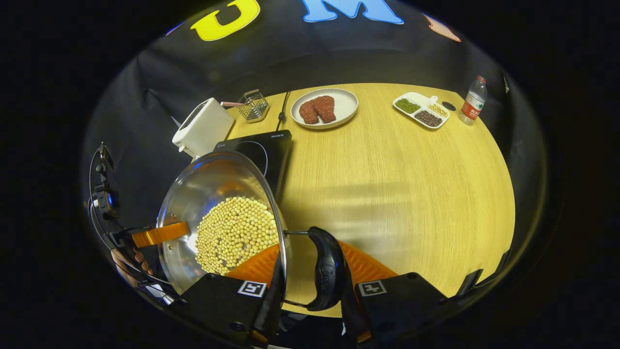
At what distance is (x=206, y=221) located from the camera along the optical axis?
21.1cm

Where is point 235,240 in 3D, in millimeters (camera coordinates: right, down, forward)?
(-105, 98, 183)

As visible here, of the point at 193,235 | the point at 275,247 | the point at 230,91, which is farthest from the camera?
the point at 230,91

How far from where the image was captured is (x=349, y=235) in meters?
0.263

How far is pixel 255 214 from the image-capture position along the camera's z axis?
0.194 metres

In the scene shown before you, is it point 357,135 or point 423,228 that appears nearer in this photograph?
point 423,228

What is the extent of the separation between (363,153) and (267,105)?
0.414 metres

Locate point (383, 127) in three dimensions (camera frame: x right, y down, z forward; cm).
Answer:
(19.1, -15.1, 35.6)

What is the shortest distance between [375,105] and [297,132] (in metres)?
0.264

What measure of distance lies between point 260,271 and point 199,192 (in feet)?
0.675

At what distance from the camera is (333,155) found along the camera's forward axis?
1.173 feet

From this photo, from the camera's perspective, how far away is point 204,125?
406 mm

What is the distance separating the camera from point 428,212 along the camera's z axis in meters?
0.232

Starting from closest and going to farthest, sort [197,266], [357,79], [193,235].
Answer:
1. [197,266]
2. [193,235]
3. [357,79]

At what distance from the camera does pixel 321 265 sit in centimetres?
8.7

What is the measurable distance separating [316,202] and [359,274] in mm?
237

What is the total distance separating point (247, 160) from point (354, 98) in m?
0.410

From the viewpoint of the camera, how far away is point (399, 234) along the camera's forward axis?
0.234 meters

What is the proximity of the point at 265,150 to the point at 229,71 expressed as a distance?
519mm

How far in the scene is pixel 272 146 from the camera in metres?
0.356

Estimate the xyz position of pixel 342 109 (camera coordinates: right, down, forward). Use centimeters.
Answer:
(9.7, -23.6, 42.2)

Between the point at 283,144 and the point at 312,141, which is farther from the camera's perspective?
the point at 312,141

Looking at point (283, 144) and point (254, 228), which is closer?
point (254, 228)
